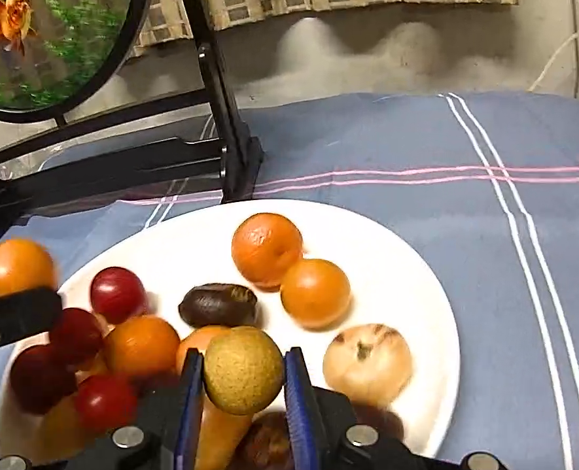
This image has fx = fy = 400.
Which object lies further away from the lens, the surface at (149, 344) or the surface at (303, 249)? Answer: the surface at (303, 249)
Which object lies further away from the lens, the surface at (56, 97) or the surface at (433, 309)? Answer: the surface at (56, 97)
Which object lies further away from the lens, the surface at (165, 169) or the surface at (419, 205)? Answer: the surface at (165, 169)
